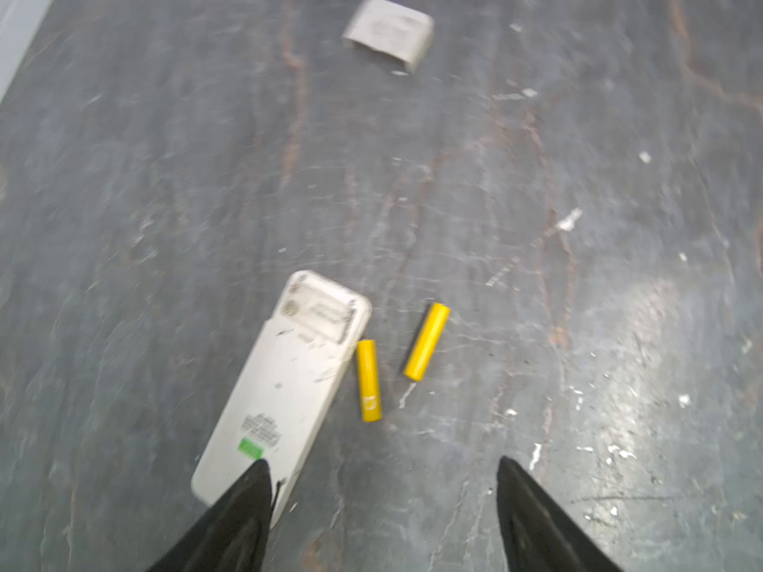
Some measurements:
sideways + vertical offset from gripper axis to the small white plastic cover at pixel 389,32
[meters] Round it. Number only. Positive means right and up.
+0.01, +0.14
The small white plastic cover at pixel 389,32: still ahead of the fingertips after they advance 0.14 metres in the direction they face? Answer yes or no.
yes
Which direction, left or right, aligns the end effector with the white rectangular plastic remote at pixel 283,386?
left
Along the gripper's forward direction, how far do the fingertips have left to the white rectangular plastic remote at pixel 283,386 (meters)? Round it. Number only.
0.08
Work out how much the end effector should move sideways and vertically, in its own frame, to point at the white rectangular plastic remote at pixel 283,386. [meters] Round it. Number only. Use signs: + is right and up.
-0.06, -0.04
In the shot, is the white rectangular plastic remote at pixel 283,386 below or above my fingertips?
above
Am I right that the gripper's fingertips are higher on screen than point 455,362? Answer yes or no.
no
